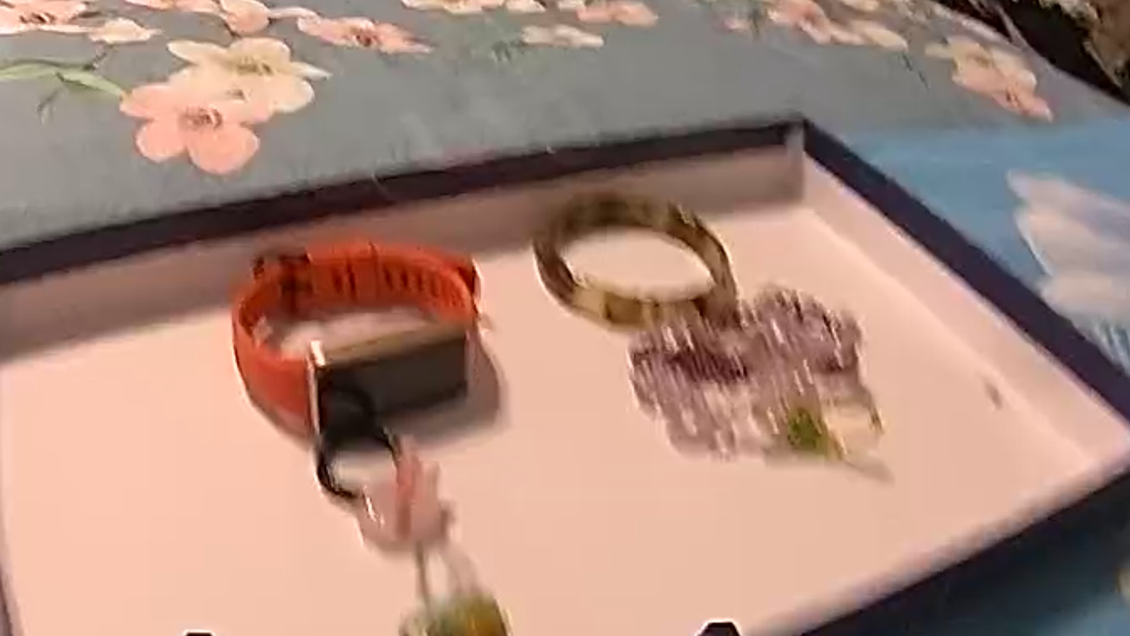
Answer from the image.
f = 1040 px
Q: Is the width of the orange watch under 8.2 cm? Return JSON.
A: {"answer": true}
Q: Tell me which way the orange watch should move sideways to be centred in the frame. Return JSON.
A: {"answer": "right"}
